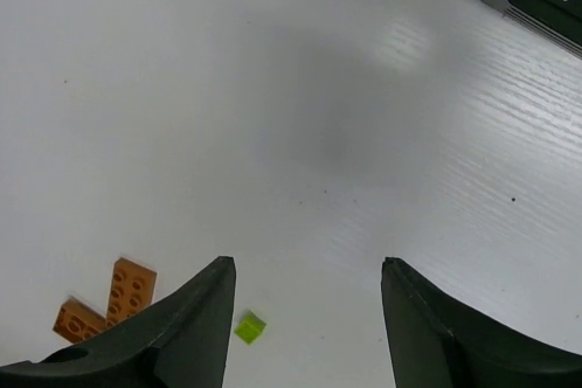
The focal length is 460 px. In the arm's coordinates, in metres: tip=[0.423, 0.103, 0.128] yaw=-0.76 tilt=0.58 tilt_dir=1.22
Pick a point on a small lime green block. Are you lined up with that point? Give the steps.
Small lime green block: pixel (251, 327)
Where the gripper would land: (368, 161)
Offset right in the image ≈ -0.080 m
Offset up in the image ≈ -0.126 m
Image right, in the arm's axes = (cos(yaw), sin(yaw)) = (cos(-0.76), sin(-0.76)) = (0.725, -0.689)
Image up, in the arm's axes = (-sin(yaw), cos(yaw)) = (0.689, 0.725)
Move = offset right · image right + offset up · image up = -0.080 · (0.725, -0.689) + (-0.126) · (0.689, 0.725) = (-0.145, -0.036) m
Target = tip + move = (0.423, 0.103) + (-0.145, -0.036) = (0.278, 0.067) m
Distance to move = √((-0.145)² + (-0.036)²) = 0.149 m
Lined up (within 0.02 m)? 0.149 ≥ 0.02, so no
